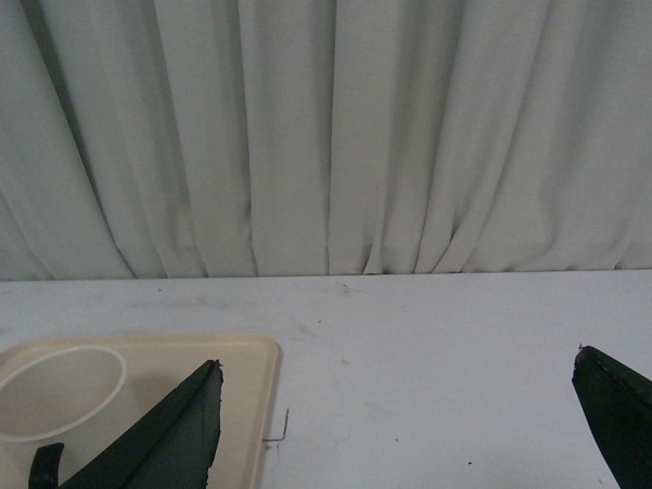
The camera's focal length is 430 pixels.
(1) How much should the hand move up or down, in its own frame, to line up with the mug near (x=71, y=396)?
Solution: 8.6 inches down
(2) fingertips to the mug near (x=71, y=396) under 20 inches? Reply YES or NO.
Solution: YES
